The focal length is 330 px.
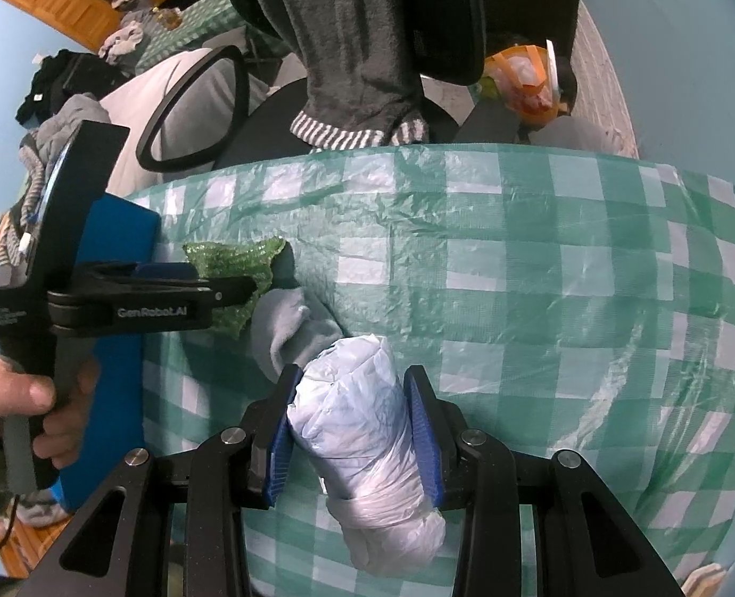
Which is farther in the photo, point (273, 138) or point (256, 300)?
point (273, 138)

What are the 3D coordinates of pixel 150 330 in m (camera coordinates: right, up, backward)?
(-0.098, -0.015, -0.125)

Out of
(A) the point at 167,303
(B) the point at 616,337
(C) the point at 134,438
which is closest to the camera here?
(A) the point at 167,303

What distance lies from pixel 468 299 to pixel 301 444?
131 mm

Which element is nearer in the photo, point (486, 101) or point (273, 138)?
point (486, 101)

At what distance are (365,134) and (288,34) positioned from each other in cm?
23.8

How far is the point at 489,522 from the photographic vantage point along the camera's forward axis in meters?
0.050

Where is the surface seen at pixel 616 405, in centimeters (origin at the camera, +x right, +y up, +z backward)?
(14.9, -6.3, -14.6)

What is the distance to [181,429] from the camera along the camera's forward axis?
0.246 metres

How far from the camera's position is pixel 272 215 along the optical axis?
0.778 ft

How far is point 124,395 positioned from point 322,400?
0.282 metres

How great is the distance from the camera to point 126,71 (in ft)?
3.988

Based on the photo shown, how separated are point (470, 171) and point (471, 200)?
0.021 meters

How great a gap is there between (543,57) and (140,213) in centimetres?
77.7

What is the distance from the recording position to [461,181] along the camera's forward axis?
0.194 metres

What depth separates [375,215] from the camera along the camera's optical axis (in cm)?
21.0

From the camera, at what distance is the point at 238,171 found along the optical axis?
25.6cm

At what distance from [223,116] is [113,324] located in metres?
1.154

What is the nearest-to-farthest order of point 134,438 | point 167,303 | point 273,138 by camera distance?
1. point 167,303
2. point 134,438
3. point 273,138

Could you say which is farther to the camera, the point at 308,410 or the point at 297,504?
the point at 297,504

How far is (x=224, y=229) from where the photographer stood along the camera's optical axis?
25.2cm

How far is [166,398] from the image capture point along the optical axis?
0.255m

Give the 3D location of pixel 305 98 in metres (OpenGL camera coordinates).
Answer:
(-0.115, 0.380, -0.534)
